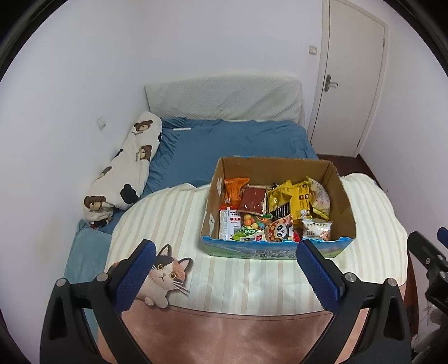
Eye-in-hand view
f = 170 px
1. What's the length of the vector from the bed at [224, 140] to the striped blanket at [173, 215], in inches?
About 38.2 inches, straight-line.
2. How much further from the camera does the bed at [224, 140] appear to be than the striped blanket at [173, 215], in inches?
Close to 33.2 inches.
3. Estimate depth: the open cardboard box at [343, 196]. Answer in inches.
Depth: 14.0 inches.
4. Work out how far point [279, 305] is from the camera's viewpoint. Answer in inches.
Looks like 11.9 inches.
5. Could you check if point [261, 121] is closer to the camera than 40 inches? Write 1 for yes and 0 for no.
0
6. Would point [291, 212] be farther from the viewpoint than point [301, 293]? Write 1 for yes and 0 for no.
1
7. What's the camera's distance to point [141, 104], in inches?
I'd estimate 52.2 inches.
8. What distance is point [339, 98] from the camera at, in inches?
About 51.9 inches from the camera.
